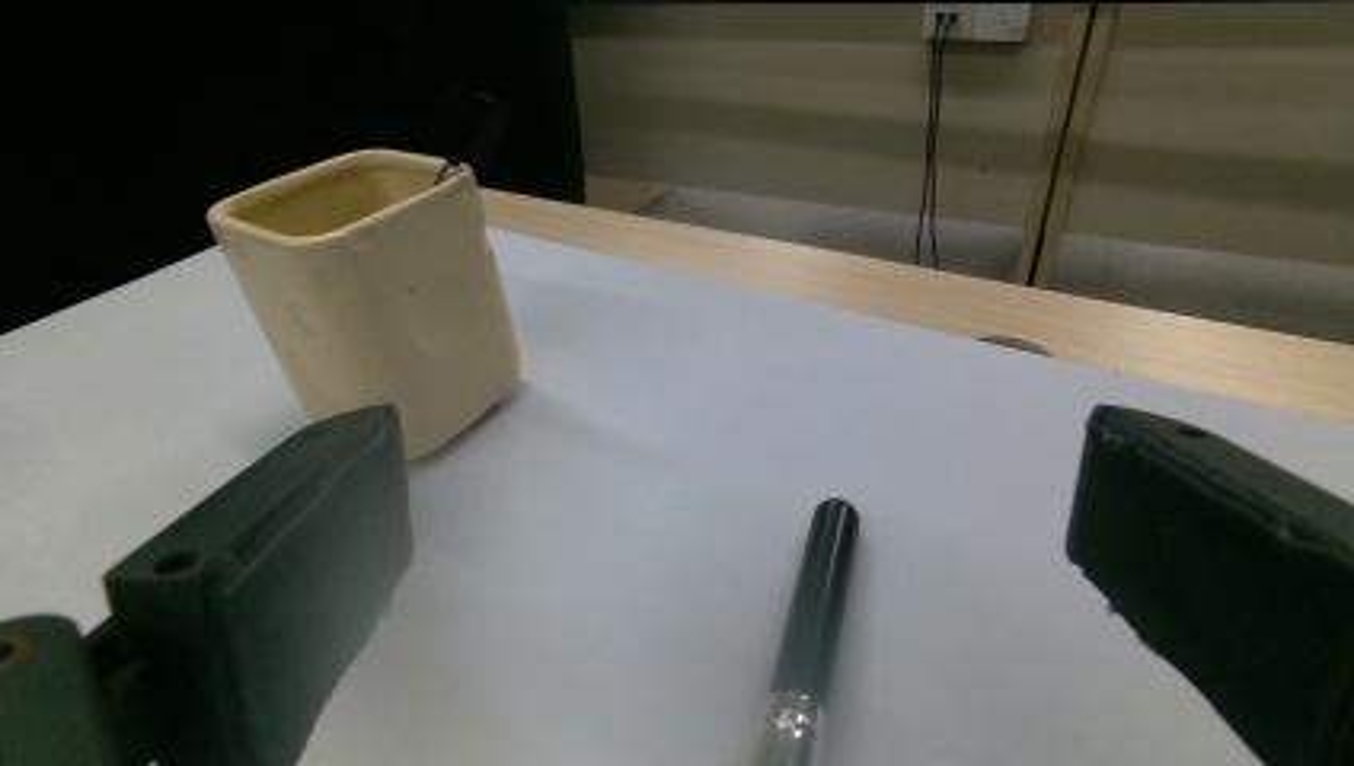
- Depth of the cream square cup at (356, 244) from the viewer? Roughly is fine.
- Around 24 centimeters
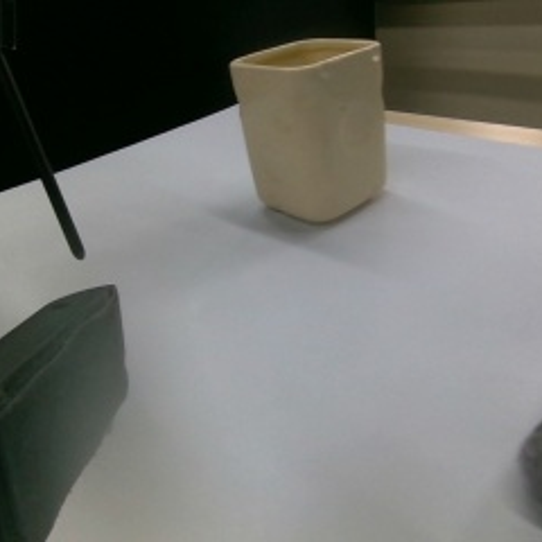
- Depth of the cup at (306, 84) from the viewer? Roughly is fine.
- Around 29 centimeters
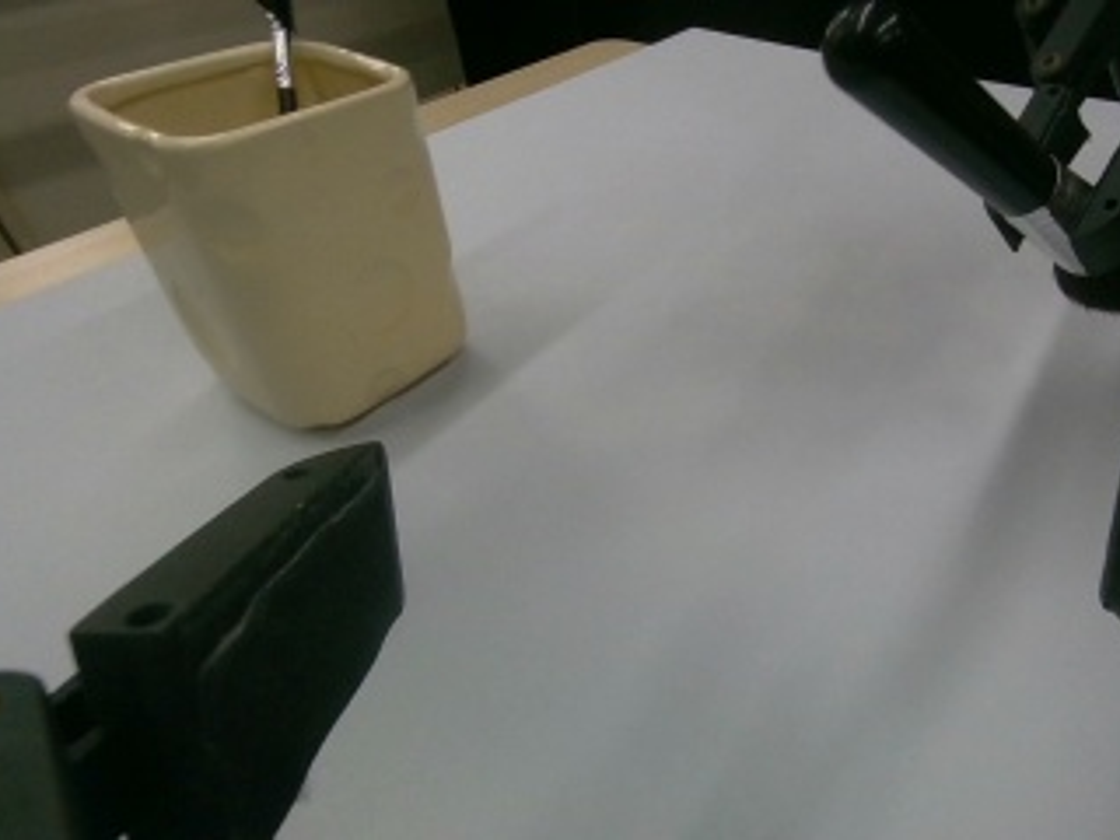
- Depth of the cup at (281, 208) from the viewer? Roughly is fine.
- Around 22 centimeters
